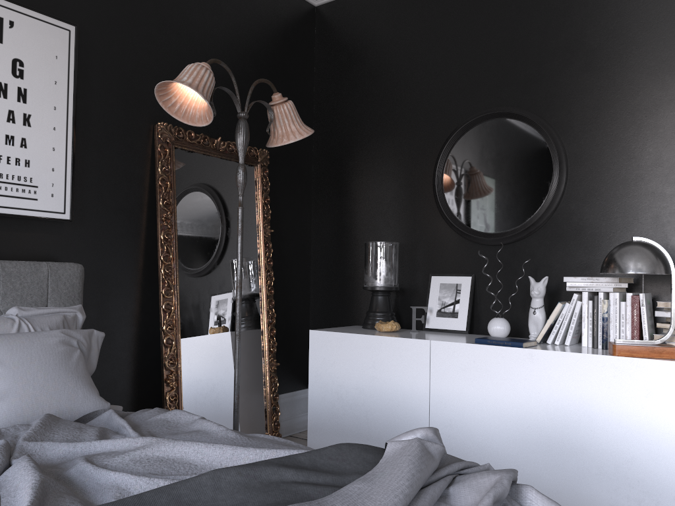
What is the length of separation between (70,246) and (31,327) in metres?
0.65

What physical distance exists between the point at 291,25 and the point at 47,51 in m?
2.13

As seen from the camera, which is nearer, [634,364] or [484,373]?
[634,364]

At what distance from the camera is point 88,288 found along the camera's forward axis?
3279 millimetres

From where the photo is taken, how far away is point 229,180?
4066 mm

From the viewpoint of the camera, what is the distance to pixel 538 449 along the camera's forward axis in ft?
10.1

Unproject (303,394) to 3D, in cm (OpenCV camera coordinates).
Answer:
(-28, 106, 476)

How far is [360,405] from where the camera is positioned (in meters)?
3.74

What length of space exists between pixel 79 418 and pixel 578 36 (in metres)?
3.50

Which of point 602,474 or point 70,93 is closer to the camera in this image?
point 602,474

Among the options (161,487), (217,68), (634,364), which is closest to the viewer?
(161,487)

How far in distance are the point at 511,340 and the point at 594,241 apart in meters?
0.89

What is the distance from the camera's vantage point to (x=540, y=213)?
3.68 meters

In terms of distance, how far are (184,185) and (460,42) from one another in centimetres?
216

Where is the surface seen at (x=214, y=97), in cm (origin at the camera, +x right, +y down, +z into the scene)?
(-85, -115, 402)

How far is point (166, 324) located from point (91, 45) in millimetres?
1650

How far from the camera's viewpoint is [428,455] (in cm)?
162

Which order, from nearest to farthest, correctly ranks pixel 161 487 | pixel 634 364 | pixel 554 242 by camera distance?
pixel 161 487 → pixel 634 364 → pixel 554 242

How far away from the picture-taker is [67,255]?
3184 mm

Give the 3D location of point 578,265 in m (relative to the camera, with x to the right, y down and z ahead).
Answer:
(1.48, 0.00, 3.60)

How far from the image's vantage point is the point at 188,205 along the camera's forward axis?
3.76 metres

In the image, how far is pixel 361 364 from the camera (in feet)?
12.3

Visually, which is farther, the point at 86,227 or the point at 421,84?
the point at 421,84
